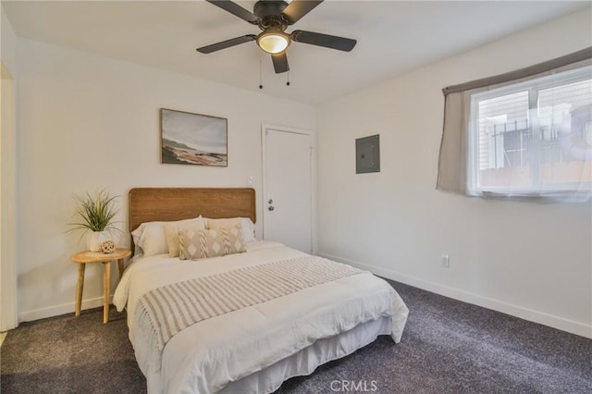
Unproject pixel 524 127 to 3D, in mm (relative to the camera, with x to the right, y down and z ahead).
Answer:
(1980, -604, 2385)

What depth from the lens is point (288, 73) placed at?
3234 millimetres

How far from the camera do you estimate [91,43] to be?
2.55 metres

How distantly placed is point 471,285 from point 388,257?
96cm

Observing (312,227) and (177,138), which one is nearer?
(177,138)

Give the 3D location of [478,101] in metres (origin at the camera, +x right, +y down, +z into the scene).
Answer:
(1.78, -0.93, 2.69)

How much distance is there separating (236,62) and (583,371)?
3734 millimetres

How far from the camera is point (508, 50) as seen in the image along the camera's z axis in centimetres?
249

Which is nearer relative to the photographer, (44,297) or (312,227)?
(44,297)

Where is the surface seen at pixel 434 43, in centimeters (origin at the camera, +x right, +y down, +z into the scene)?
(129, -144, 258)

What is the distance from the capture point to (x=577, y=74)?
2.14 metres

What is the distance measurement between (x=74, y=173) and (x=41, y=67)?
98 centimetres

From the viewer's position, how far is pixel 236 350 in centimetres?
135

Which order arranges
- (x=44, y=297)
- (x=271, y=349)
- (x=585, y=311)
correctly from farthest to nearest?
(x=44, y=297)
(x=585, y=311)
(x=271, y=349)

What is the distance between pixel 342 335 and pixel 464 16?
102 inches

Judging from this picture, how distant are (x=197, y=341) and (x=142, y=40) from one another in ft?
8.53

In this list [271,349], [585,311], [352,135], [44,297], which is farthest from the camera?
[352,135]

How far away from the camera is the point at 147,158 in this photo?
120 inches

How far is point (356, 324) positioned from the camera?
1.83m

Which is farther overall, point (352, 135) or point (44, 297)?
point (352, 135)

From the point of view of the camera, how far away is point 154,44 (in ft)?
8.47

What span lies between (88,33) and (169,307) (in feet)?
8.10

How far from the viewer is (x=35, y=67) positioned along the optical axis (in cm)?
250
